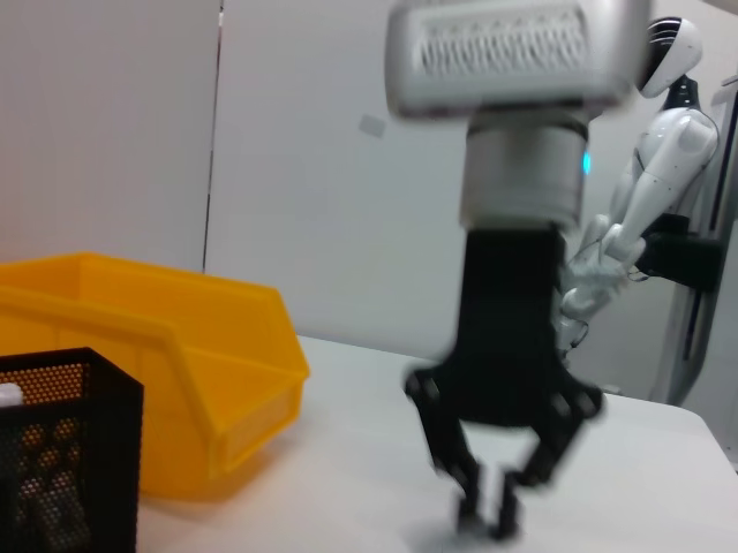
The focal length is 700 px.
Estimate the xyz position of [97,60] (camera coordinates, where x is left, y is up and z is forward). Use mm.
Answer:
(235, 195, 630)

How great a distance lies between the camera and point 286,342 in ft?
1.75

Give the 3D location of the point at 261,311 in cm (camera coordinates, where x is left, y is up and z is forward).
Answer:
(7.6, -2.4, 53.4)

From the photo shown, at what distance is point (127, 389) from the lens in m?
0.33

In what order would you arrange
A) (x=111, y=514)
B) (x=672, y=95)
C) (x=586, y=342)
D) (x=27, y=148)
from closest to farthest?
1. (x=111, y=514)
2. (x=27, y=148)
3. (x=672, y=95)
4. (x=586, y=342)

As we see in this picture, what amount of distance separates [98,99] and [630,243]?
1497mm

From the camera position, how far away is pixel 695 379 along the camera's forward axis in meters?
1.92

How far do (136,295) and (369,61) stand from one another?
15.53 inches

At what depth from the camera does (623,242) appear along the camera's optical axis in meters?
1.81

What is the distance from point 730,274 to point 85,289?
173.1cm

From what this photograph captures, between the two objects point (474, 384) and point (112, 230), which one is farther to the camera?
point (112, 230)

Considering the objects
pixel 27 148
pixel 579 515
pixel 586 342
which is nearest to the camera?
pixel 579 515

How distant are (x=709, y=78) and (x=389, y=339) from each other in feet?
5.88

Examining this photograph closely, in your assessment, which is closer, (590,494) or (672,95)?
(590,494)

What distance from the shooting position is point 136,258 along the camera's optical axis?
741 millimetres

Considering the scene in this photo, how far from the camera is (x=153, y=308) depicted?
0.56 metres

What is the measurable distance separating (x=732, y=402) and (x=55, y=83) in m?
1.88

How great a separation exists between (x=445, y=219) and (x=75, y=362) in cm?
50.7

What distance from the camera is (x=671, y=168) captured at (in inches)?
69.46

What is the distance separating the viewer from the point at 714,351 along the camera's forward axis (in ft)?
6.21

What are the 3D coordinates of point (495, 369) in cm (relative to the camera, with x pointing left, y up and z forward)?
(-6.8, -4.6, 36.0)

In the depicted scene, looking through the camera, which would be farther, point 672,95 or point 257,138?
point 672,95

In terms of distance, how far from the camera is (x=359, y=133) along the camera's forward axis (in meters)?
0.81
